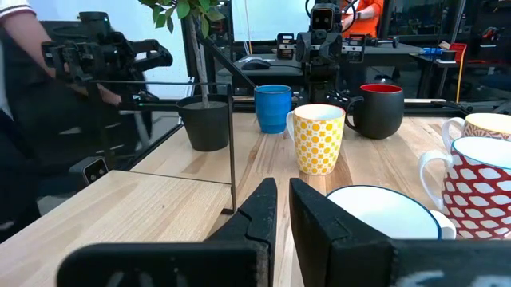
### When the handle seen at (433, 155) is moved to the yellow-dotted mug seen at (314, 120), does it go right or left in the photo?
left

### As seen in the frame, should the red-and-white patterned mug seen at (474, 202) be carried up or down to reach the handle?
up

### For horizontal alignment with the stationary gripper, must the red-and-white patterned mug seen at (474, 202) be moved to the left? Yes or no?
Yes.

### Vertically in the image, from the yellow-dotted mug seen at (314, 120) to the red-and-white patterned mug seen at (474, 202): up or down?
down

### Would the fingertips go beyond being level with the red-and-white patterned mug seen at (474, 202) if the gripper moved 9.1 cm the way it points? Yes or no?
No.

